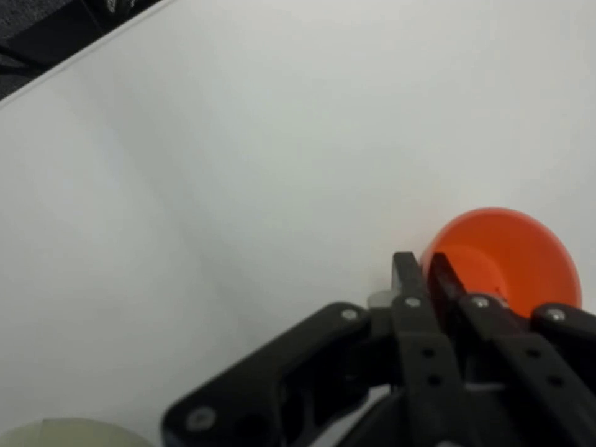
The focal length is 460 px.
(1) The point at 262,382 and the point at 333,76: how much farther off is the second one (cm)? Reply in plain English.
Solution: The gap is 9.7 centimeters.
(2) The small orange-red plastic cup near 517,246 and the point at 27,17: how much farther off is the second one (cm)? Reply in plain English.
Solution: The gap is 67.3 centimeters.
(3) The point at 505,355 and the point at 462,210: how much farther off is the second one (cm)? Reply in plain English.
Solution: The gap is 11.6 centimeters.
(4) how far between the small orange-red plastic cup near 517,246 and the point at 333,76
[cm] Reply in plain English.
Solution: Just about 10.6 centimeters.
